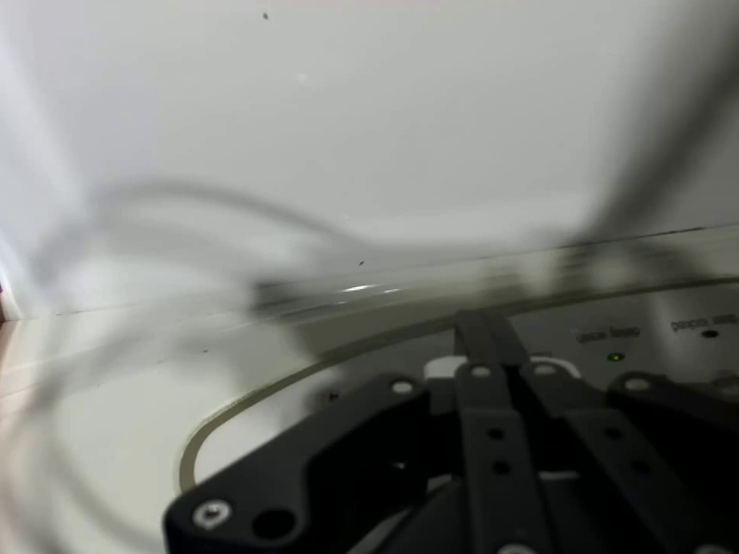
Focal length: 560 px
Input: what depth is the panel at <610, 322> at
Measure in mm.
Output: 217 millimeters
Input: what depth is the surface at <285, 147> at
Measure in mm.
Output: 211 millimeters
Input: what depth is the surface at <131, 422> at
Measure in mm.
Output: 208 millimeters
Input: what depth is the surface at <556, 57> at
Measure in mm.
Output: 199 millimeters
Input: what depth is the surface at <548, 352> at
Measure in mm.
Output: 211 millimeters
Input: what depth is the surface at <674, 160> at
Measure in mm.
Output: 222 millimeters
